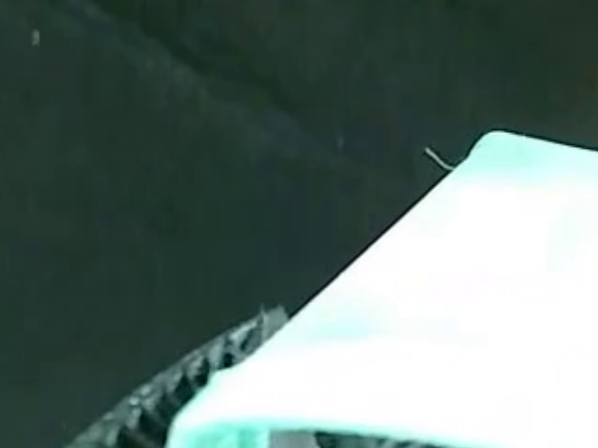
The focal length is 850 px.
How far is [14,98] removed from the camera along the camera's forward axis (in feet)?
0.915

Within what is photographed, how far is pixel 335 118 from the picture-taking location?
0.265m

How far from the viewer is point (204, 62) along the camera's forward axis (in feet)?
0.898

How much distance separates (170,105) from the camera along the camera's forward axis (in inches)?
10.78

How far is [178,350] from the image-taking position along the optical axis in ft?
0.864

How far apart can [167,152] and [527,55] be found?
0.381 feet

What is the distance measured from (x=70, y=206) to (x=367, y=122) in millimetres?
97

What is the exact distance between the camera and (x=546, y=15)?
25.6 centimetres

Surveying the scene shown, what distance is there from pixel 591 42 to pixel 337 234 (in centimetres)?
9.7

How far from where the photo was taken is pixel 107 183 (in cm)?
27.5

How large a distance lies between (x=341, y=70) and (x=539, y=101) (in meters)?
0.062

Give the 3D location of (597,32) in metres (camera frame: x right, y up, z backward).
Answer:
(0.090, 0.058, -0.252)

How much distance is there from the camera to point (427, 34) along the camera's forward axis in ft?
0.860

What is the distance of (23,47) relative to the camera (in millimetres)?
279

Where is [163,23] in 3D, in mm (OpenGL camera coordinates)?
(-43, 64, -276)

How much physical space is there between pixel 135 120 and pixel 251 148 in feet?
0.125

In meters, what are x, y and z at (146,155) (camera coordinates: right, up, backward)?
(-0.048, 0.021, -0.274)

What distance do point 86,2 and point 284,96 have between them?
6.9cm
